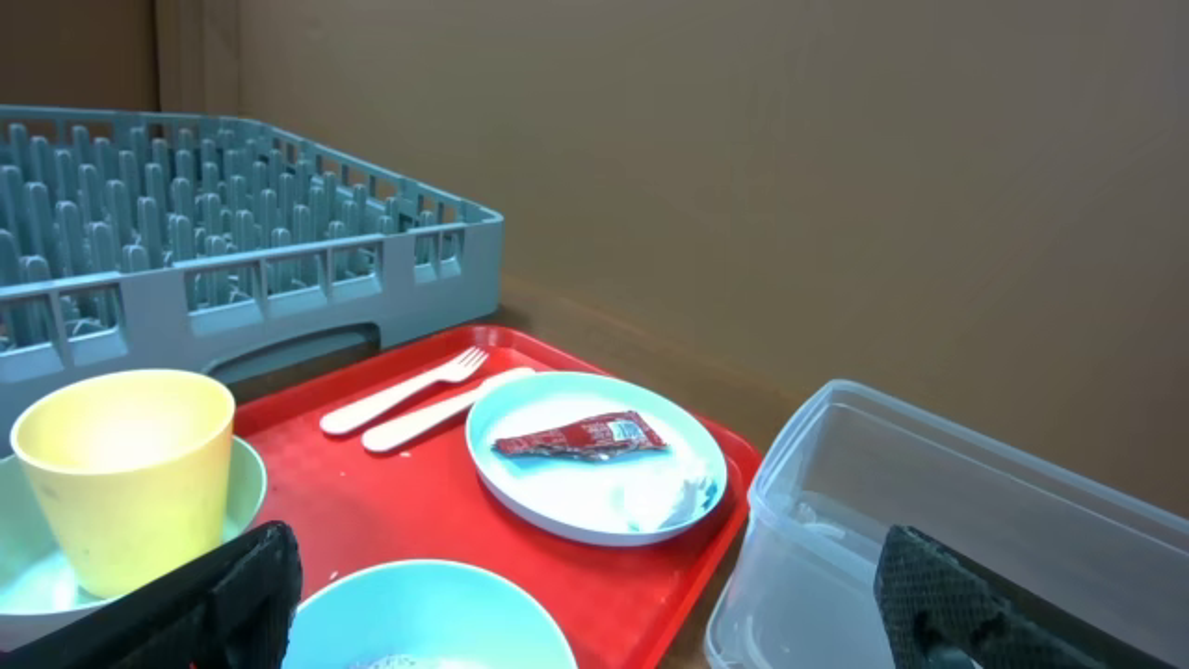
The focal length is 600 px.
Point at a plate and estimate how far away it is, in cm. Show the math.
Location: (601, 502)
Edges: (468, 417), (720, 501)
Size in pixels = sqrt((720 - 468)**2 + (501 - 417)**2) = 266 px
True size ~ 17.9 cm
Distance = focal length * true size / size in pixels = 600 * 17.9 / 266 = 40.4 cm
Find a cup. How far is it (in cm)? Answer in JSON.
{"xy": [121, 439], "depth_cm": 27.2}
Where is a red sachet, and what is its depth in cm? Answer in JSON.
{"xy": [608, 435], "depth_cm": 44.0}
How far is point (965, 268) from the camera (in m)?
0.51
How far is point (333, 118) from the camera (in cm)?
84.3
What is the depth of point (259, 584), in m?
0.08
